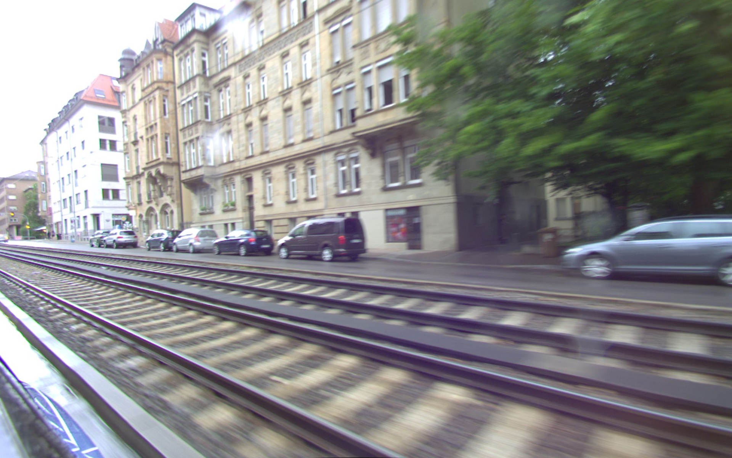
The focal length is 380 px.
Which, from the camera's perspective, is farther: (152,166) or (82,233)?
(82,233)

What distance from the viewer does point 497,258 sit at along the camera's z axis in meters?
14.6

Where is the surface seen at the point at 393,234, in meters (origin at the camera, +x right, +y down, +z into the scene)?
(1.68, 0.32, 19.55)

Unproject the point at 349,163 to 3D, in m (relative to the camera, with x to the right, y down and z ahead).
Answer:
(-0.64, -3.51, 21.32)

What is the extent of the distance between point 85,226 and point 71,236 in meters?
7.69

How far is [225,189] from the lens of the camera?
1204 inches

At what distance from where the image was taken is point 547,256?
13.9 meters

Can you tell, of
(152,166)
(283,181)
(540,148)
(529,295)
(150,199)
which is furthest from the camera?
(150,199)

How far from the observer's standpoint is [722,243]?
7865 millimetres

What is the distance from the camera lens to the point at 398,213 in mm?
19078

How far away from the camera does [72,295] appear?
9631 mm

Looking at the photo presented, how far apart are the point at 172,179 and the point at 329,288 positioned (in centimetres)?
3277

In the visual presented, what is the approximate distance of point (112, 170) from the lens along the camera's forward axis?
2219 inches

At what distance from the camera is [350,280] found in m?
9.63

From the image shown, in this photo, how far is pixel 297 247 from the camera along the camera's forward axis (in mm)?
17154

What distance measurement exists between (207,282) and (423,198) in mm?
11101

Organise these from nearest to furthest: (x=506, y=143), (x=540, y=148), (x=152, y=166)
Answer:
(x=540, y=148)
(x=506, y=143)
(x=152, y=166)

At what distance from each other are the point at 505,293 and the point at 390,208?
495 inches

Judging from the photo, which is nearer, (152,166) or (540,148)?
(540,148)

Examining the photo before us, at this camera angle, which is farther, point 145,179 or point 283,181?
point 145,179

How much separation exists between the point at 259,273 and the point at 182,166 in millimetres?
24758

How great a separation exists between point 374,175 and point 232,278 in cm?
1062

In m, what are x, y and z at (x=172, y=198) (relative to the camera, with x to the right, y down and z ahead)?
(-17.90, -2.69, 36.14)
